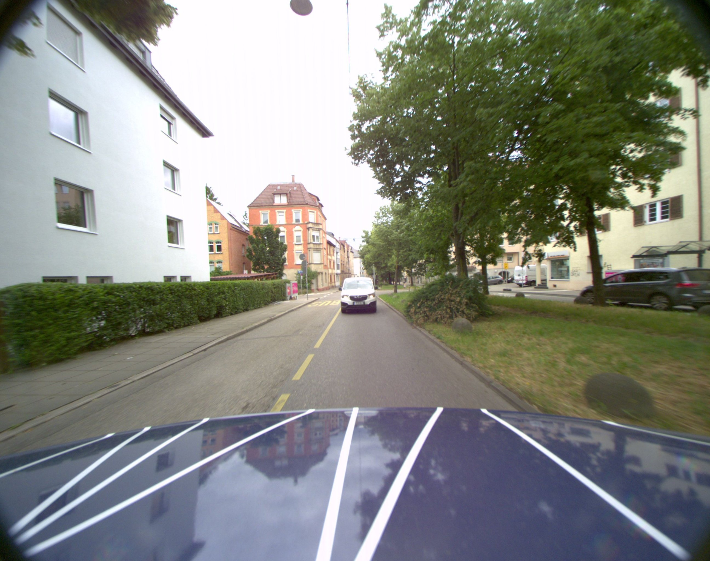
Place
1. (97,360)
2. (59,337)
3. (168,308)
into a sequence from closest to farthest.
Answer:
(59,337) → (97,360) → (168,308)

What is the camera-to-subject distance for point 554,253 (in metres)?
23.3

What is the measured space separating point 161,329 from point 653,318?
14499mm

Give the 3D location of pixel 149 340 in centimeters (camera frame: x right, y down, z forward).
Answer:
(-635, 177, 766)

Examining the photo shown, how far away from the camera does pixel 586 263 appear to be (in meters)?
20.2

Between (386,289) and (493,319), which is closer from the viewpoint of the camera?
(493,319)

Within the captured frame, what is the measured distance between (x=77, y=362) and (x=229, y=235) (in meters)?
37.0

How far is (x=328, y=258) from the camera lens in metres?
52.8

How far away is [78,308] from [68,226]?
7.26 m

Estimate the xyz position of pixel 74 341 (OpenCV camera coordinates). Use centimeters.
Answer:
(-624, 129, 551)

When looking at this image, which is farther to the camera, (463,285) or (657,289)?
(657,289)

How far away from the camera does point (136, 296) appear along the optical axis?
24.2 feet

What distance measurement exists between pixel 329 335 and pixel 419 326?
2781 mm

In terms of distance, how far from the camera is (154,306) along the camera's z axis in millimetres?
7815

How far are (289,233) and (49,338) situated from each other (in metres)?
35.5

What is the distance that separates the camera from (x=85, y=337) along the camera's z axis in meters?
5.71

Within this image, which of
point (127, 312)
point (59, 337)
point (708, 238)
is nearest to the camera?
point (59, 337)

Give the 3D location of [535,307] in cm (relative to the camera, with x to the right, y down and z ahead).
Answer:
(703, 96, 979)

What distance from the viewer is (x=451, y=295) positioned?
26.7ft

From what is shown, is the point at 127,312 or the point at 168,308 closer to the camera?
the point at 127,312

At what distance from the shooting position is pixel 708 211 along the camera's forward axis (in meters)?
13.0

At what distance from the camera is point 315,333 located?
827 centimetres

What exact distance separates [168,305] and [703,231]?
25471 mm
